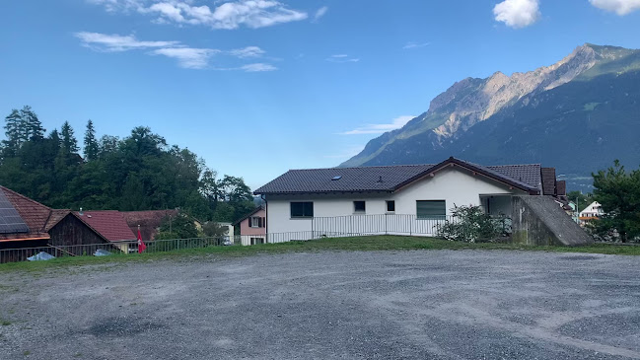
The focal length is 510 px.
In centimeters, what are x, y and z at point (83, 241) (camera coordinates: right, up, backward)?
(-1655, -428, -3584)

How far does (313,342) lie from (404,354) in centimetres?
117

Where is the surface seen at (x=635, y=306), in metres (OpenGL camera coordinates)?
(4.72, -1.89, -7.67)

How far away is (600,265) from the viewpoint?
39.9 ft

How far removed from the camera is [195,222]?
211 feet

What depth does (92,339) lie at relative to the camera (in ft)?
21.2

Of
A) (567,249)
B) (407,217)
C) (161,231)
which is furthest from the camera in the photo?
(161,231)

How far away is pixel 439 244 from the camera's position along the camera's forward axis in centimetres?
1838

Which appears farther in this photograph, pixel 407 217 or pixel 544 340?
pixel 407 217

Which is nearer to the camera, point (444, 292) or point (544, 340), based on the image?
point (544, 340)

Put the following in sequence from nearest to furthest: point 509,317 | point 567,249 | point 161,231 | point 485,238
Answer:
point 509,317 < point 567,249 < point 485,238 < point 161,231

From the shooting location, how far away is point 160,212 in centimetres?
6347

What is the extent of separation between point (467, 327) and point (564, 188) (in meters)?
37.9

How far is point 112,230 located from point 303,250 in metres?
31.7

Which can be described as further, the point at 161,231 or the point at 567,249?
the point at 161,231

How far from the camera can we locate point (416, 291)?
917cm

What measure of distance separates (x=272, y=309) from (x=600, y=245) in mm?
15036

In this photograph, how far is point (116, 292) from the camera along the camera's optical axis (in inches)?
387

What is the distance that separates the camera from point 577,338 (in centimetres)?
601

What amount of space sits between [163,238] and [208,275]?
118 feet

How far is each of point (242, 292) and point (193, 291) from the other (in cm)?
98

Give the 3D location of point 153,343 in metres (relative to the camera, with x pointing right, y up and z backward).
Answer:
(-2.02, -1.99, -6.22)

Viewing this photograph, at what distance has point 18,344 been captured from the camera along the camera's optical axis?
632 centimetres
